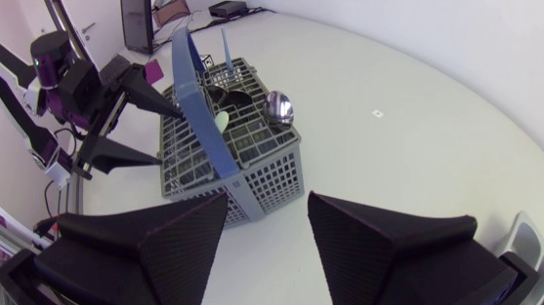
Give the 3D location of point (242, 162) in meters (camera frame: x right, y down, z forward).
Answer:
(-0.027, 0.009, 0.206)

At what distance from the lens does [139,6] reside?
0.715m

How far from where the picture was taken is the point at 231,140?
22.6 cm

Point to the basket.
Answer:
(230, 146)

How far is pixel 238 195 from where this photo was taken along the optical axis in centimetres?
22.4

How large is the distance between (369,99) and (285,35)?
40.5 centimetres

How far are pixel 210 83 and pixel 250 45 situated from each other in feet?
1.366

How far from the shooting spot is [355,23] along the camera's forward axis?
0.574 meters

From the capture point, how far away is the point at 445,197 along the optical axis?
24.6 centimetres

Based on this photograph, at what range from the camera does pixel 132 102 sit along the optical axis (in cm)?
24.6

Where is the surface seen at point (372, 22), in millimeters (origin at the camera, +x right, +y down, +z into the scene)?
(296, -374, 519)

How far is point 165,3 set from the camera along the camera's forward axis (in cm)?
105.5

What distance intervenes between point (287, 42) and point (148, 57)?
649mm

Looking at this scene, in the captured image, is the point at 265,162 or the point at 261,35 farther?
the point at 261,35

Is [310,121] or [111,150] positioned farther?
[310,121]

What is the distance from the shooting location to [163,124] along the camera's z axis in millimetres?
262

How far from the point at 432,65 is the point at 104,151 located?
68.9 centimetres

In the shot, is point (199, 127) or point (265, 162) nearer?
point (199, 127)
